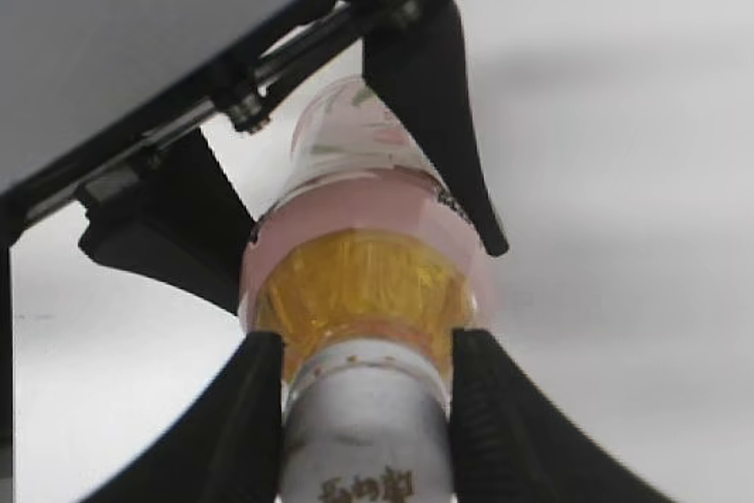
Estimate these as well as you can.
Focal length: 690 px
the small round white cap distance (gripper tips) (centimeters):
2.1
